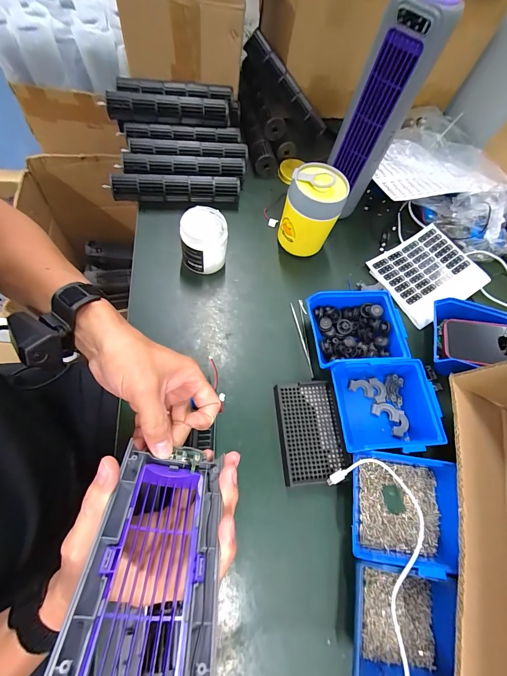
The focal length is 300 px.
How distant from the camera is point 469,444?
382 mm

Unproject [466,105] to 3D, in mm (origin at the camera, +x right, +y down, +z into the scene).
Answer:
(528, -576, 742)

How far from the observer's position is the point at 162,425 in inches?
10.49

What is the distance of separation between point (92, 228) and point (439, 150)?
112.6cm

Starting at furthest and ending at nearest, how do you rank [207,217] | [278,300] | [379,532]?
1. [278,300]
2. [207,217]
3. [379,532]

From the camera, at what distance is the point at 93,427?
1.701 ft

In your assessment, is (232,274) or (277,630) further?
(232,274)

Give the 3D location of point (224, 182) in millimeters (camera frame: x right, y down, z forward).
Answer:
(-55, -298, 573)

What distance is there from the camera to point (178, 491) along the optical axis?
28.2 cm

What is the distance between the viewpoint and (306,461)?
405mm

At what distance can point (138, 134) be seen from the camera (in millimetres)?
604

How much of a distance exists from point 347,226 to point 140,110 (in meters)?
0.476

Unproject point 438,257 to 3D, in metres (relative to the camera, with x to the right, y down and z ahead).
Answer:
(0.370, -0.161, 0.600)

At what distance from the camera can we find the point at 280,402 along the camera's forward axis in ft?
1.419

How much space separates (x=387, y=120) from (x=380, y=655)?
2.260ft

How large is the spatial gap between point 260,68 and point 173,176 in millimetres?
322

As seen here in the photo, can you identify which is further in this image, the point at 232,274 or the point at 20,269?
the point at 232,274

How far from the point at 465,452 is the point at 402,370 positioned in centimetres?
13.2

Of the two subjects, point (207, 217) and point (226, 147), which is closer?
point (207, 217)

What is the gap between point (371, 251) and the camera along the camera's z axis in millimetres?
598

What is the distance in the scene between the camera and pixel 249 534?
0.376m

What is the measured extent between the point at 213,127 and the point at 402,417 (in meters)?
0.661

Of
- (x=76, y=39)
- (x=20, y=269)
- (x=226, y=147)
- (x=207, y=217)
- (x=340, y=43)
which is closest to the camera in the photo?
(x=20, y=269)
